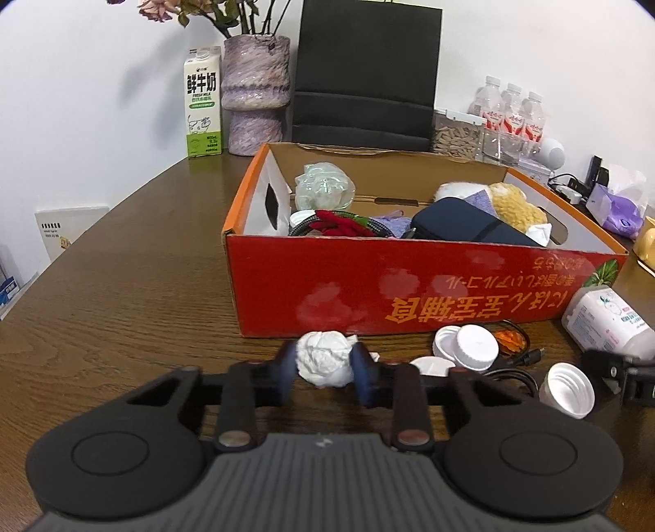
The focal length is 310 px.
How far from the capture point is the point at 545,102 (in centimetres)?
51.9

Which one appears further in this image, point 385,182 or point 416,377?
point 385,182

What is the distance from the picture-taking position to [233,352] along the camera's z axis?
0.577 ft

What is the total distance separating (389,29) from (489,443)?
1.951 ft

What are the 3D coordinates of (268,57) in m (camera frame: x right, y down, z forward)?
(-0.100, -0.386, 0.438)

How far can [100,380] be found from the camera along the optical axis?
0.143 metres

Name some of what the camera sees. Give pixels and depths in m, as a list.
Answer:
- crumpled tissue (326, 358): 0.137 m
- red box (409, 287): 0.164 m

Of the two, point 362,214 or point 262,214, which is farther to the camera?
point 362,214

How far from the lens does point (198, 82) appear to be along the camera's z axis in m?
0.475

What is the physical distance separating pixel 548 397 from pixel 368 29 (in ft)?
1.904

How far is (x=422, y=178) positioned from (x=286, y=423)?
0.328 metres

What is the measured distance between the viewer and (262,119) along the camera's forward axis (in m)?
0.517

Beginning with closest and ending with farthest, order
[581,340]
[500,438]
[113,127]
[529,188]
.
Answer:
[500,438]
[581,340]
[529,188]
[113,127]

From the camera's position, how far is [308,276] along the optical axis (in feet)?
0.507

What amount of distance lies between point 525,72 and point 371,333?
745 mm

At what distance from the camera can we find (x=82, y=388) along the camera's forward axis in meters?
0.135

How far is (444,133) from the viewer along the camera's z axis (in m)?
0.510

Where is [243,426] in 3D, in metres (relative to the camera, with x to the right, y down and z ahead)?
(-0.019, 0.036, 0.064)
